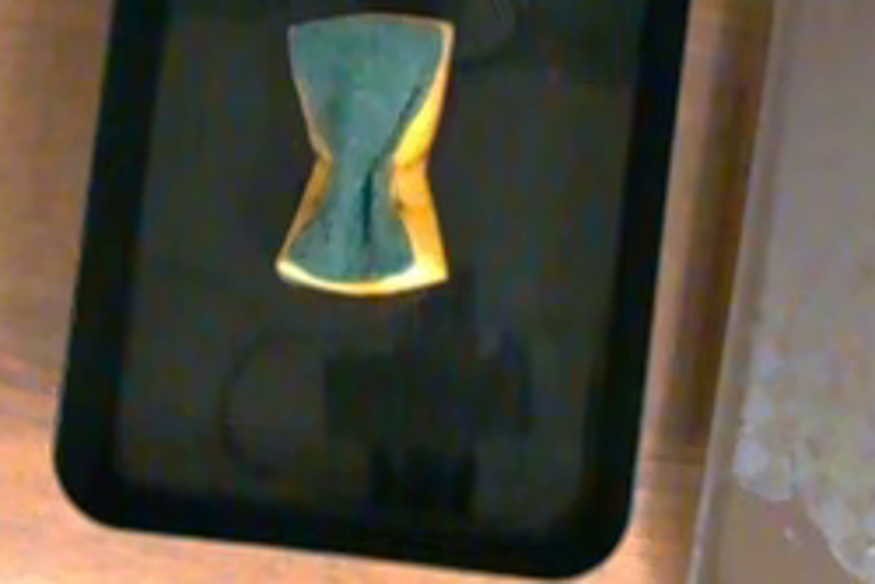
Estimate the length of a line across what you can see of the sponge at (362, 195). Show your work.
True span ≈ 9.3 cm
Edge pixels: (361, 295), (366, 15)
Span in the image = sqrt((366 - 361)^2 + (295 - 15)^2) = 280 px
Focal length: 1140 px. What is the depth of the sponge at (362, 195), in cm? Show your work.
Depth = focal length * true span / span in the image = 1140 * 9.3 / 280 = 37.9 cm
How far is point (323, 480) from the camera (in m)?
0.41
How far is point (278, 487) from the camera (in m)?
0.41
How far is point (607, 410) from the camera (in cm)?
40.7
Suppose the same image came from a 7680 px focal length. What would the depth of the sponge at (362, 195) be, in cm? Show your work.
Depth = focal length * true span / span in the image = 7680 * 9.3 / 280 = 255.1 cm
